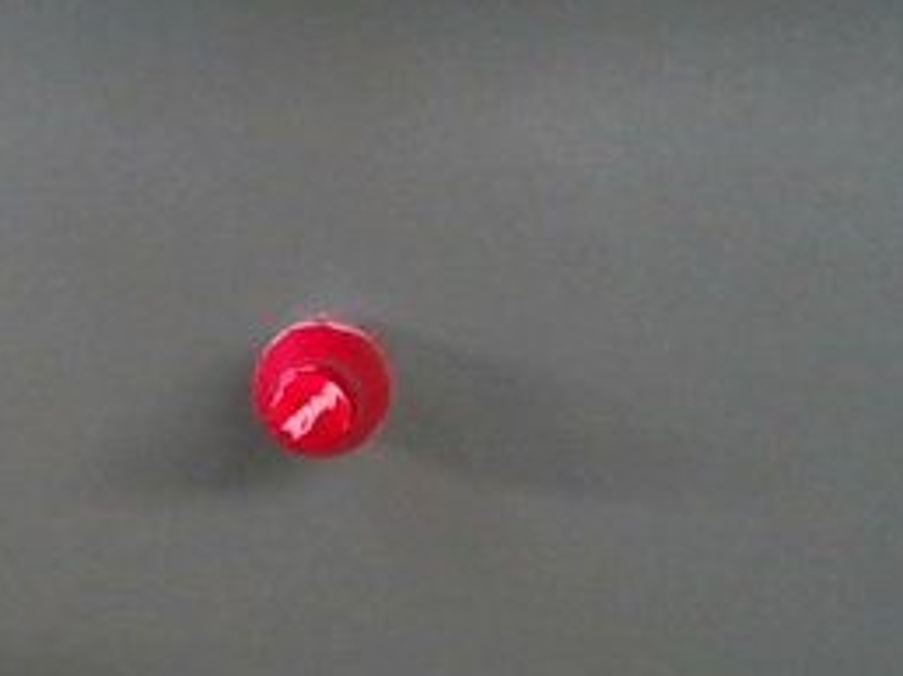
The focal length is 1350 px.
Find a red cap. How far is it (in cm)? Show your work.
Location: (323, 376)
Endpoints: (253, 387), (386, 387)
Size in the image = 386 - 253 = 133 px
Physical size ≈ 5.1 cm
Distance = focal length × physical size / size in the image = 1350 × 5.1 / 133 = 51.8 cm
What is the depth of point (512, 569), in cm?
61.3
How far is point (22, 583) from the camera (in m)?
0.634
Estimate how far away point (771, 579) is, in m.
0.603
